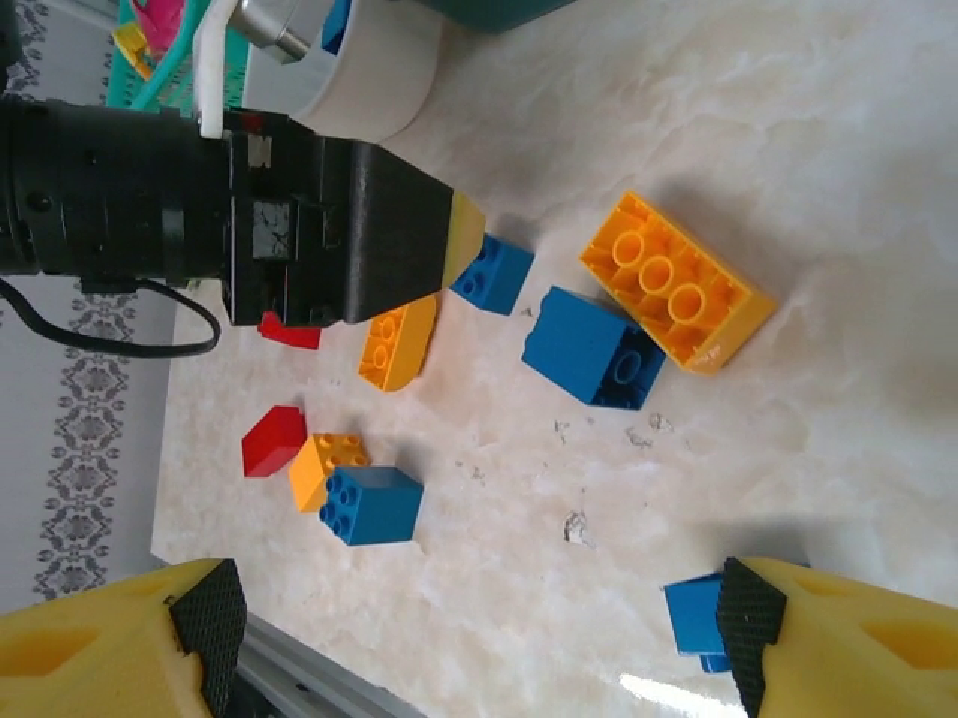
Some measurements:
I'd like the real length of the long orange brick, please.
Roughly 6.6 centimetres
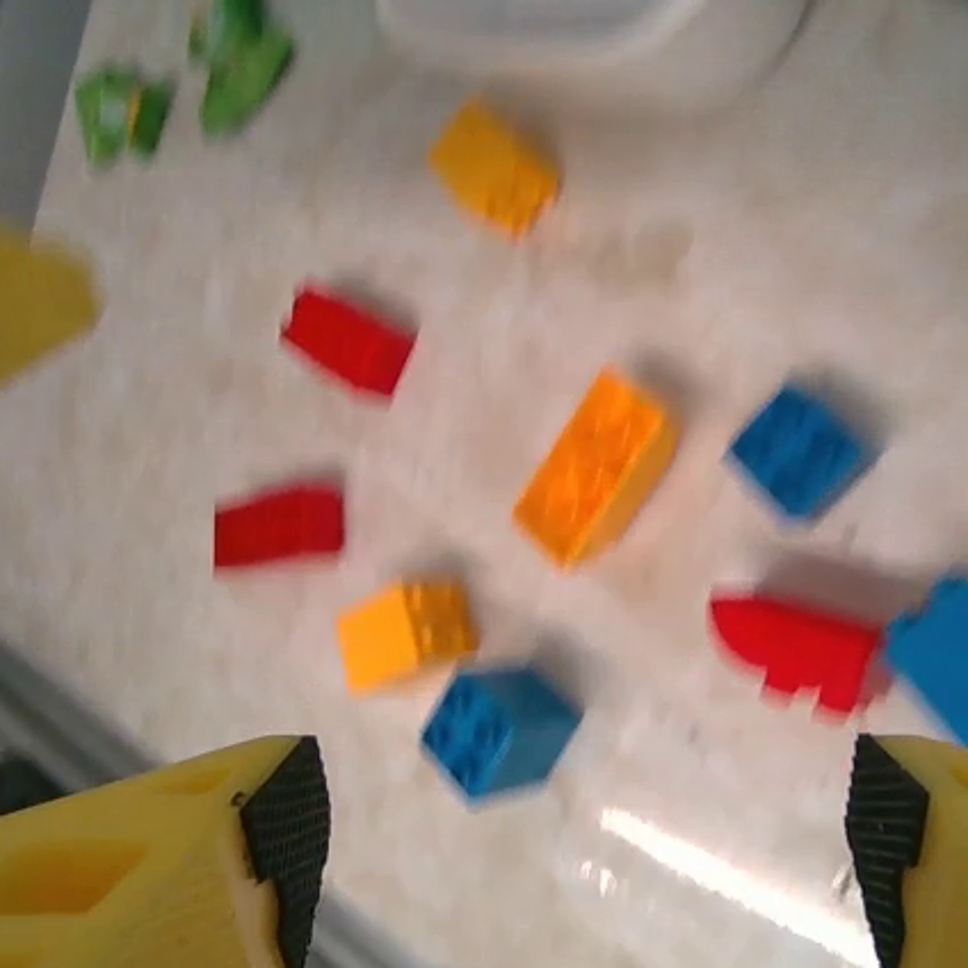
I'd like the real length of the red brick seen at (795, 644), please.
Roughly 4.4 centimetres
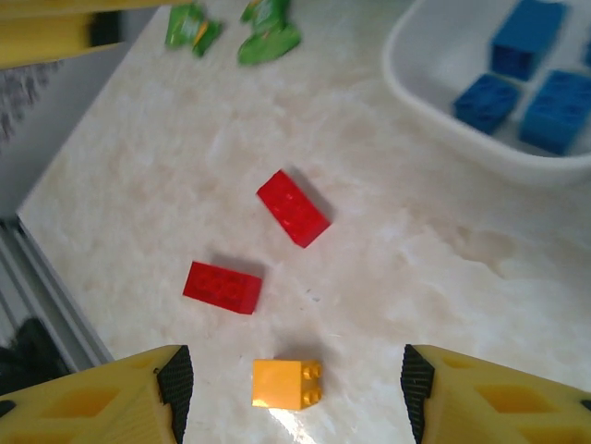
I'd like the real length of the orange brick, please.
Roughly 4.9 centimetres
